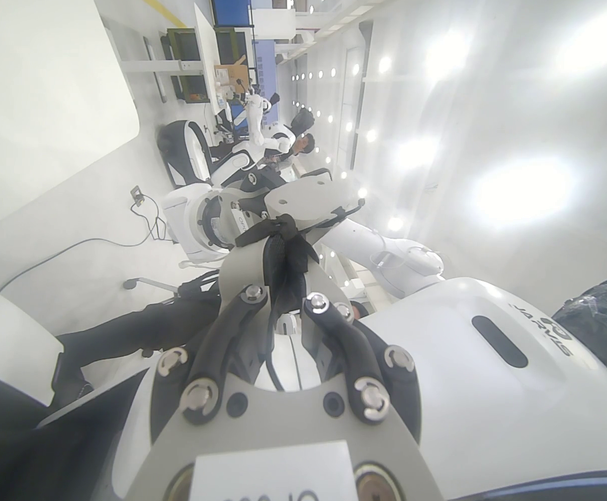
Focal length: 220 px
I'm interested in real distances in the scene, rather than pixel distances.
What distance is there between point (270, 268) and point (543, 379)? Reply in plain English.
The direct distance between point (270, 268) and point (543, 379) works out to 354 mm.
What distance is there between point (231, 348) and point (500, 466)? Reply in plain English.
The direct distance between point (231, 348) and point (500, 466) works out to 346 mm.
What distance is there between point (480, 28) and point (88, 183)? Reply in plain English.
The direct distance between point (480, 28) and point (88, 183) works out to 5424 mm.
Which is farther out, point (231, 348) or point (88, 183)? Reply in plain English.
Of point (231, 348) and point (88, 183), the camera is farther from point (88, 183).
Distance from camera to point (543, 379) minus distance to point (270, 268): what is it? Reply in plain English.
The range offset of point (543, 379) beyond point (270, 268) is 163 mm.
Camera-to-point (528, 254) range? Reply in plain English.
Point (528, 254) lies at roughly 3449 mm from the camera.
closer one? point (500, 466) / point (480, 28)
Reply in plain English.
When point (500, 466) and point (480, 28) are compared by distance to the camera, the closer is point (500, 466).
